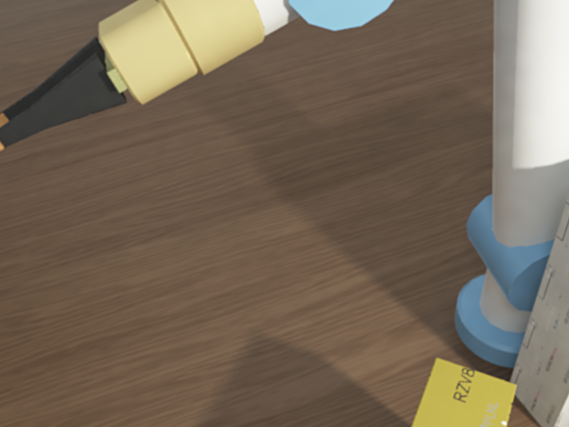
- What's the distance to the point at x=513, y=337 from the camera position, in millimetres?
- 615 millimeters.
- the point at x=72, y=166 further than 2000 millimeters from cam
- No.
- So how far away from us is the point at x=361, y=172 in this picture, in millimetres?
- 898 millimeters.
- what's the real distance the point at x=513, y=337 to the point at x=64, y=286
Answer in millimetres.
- 568 millimeters.
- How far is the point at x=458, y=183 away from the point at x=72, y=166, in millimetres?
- 639 millimeters.
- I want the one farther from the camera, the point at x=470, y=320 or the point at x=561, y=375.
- The point at x=470, y=320.
